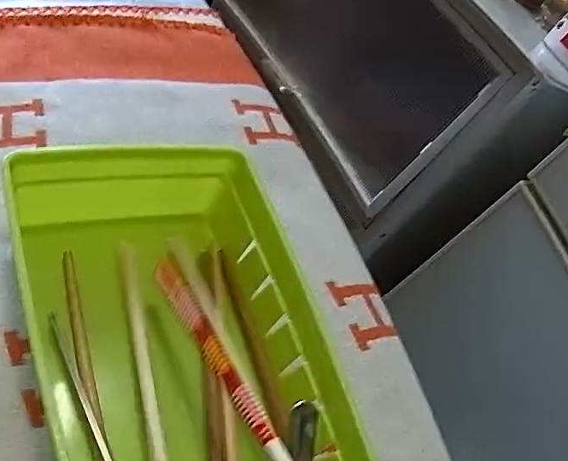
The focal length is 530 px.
> What's the straight distance from the spot at [478, 156] over to the spot at [386, 173]? In inches, please. Digits only.
5.5
> Tell me how far it is between the spot at [26, 287] and the spot at [298, 102]. In inches, please. Digits only.
27.1
> Can you tell how far the spot at [298, 102] is from the camera? In inches, please. Digits only.
31.8
> Say the depth of the spot at [26, 287]. In inches, please. Digits only.
6.5
